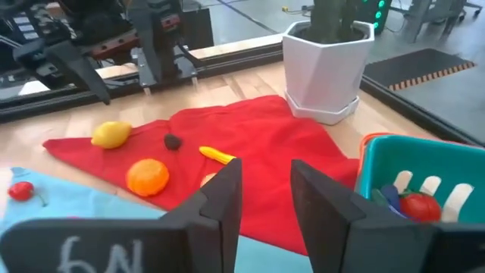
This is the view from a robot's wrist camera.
(1) If a tag for the gripper must sit beside it facing the red berry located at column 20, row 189, should it go on the gripper's right or left side?
A) left
B) right
Solution: A) left
(2) Starting from the middle of the photo, should the arm slide right or left to avoid the red berry?
A) left
B) right
Solution: B) right
(3) After spinning the image a full circle, would the basket located at column 443, row 164 lie left or right of centre?
A) left
B) right
Solution: B) right
